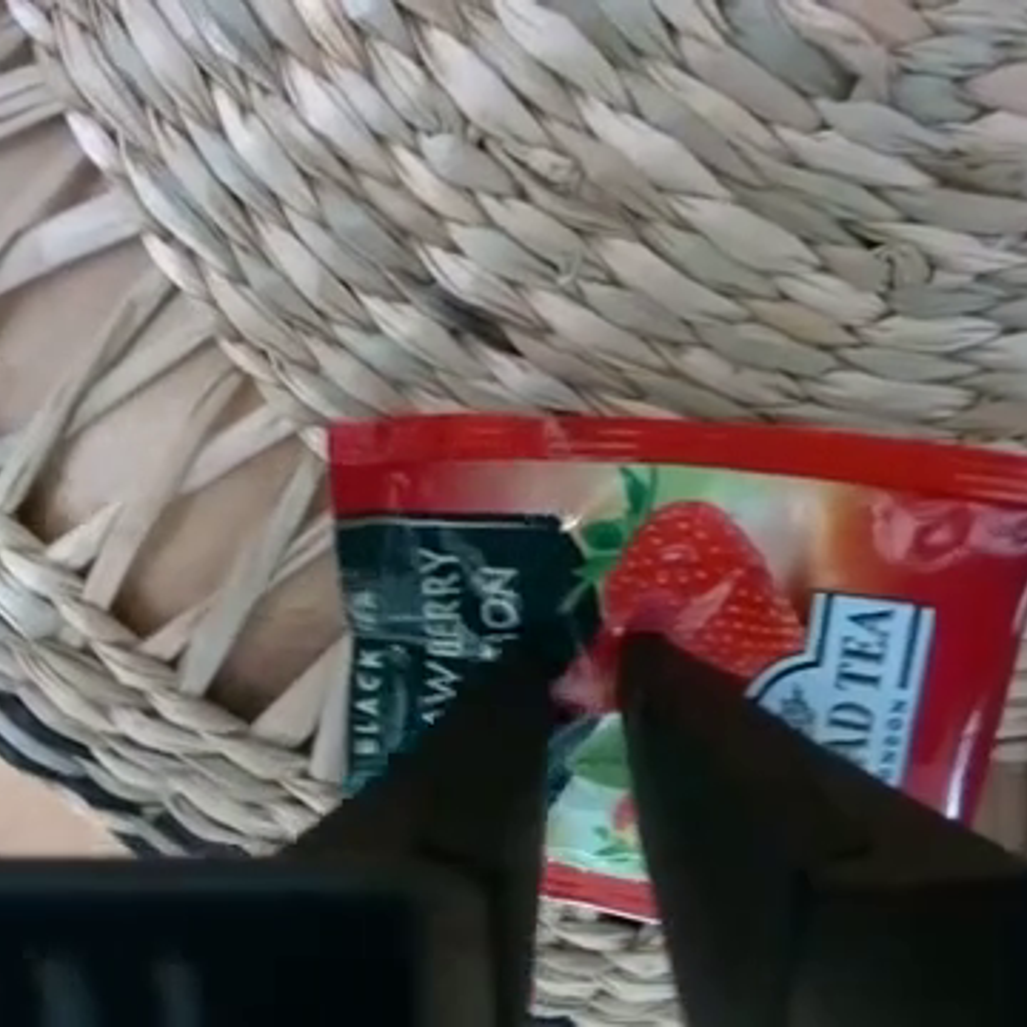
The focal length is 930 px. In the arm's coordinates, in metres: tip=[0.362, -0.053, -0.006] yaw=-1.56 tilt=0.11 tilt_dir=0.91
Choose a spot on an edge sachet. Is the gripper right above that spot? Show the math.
Edge sachet: at (788, 617)
Spot straight below the gripper: (592, 685)
Offset right in the picture ≈ 0.020 m
Offset up in the picture ≈ 0.013 m
Picture right, in the arm's axes = (cos(yaw), sin(yaw)) = (cos(-1.56), sin(-1.56)) = (0.011, -1.000)
Picture up, in the arm's axes = (-sin(yaw), cos(yaw)) = (1.000, 0.011)
Move = offset right · picture right + offset up · picture up = 0.020 · (0.011, -1.000) + 0.013 · (1.000, 0.011) = (0.013, -0.020) m
Goal = tip + move = (0.362, -0.053) + (0.013, -0.020) = (0.375, -0.073) m
Length of the move = √(0.013² + (-0.020)²) = 0.024 m
Lined up (within 0.02 m)? 0.024 ≥ 0.02, so no
